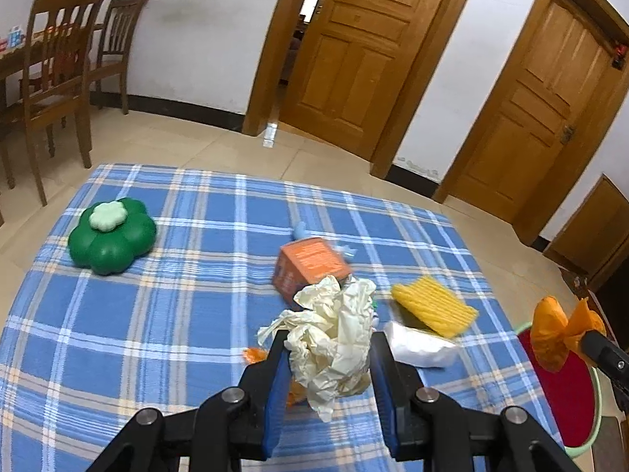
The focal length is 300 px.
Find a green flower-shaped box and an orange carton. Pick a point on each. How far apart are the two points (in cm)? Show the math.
Green flower-shaped box: at (111, 235), depth ≈ 21.1 cm
Orange carton: at (312, 265), depth ≈ 24.2 cm
Offset in the image plane ≈ 18.4 cm
Depth offset = 24.2 − 21.1 = 3.1 cm
Total distance = √(offset in the image plane² + depth offset²) = √(18.4² + 3.1²) = 18.7 cm
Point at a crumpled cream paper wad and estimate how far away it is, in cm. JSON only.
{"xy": [333, 344], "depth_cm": 10.0}
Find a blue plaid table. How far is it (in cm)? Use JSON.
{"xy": [121, 353], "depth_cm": 17.4}
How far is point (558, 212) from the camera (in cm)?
181.2
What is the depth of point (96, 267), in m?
0.199
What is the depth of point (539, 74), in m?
1.354
